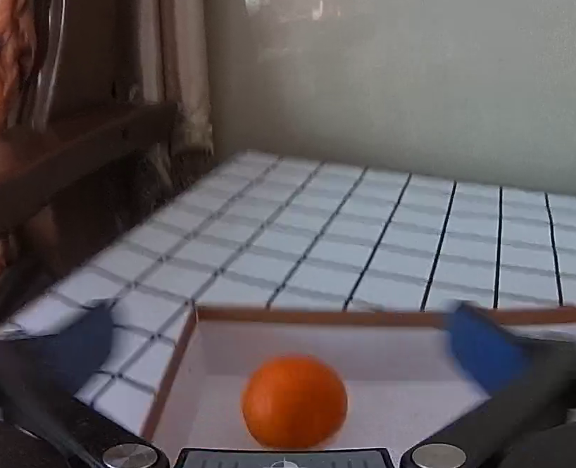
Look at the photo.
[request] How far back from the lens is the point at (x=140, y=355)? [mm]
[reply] 292 millimetres.
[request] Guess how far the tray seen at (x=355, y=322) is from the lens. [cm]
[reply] 25.3 centimetres.
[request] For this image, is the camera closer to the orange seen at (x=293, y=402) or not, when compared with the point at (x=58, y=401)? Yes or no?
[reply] No.
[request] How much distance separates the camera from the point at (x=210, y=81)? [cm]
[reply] 62.5 centimetres.
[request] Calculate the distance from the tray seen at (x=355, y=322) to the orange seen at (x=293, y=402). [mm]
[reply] 69 millimetres.
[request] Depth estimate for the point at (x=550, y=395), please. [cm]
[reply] 7.6 centimetres.
